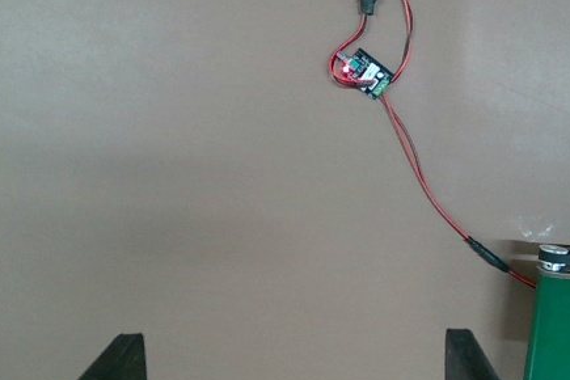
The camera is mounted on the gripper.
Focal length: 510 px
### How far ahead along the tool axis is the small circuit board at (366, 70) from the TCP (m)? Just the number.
0.399

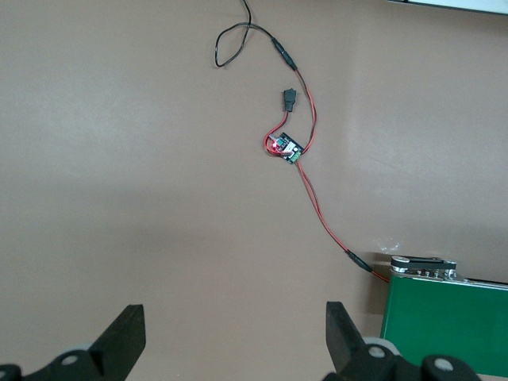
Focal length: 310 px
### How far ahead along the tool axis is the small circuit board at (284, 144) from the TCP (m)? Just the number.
0.388

